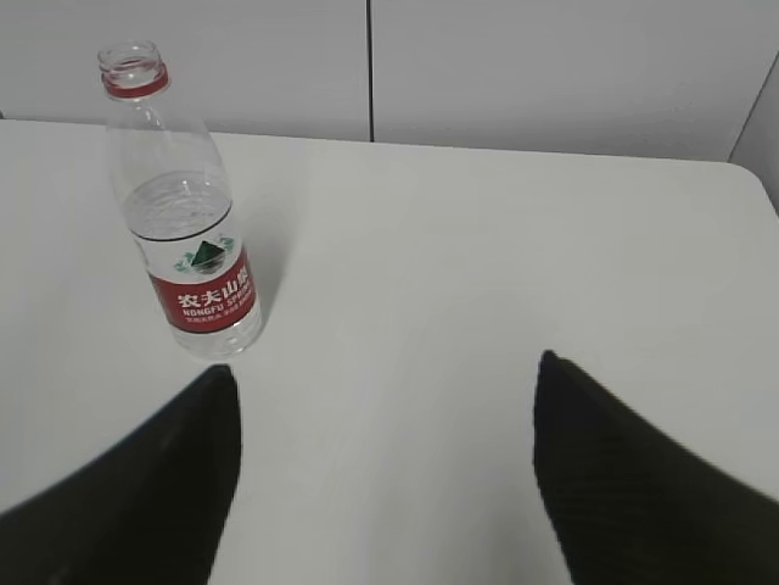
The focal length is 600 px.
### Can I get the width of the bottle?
About 6.2 centimeters

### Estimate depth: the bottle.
About 34.9 centimeters

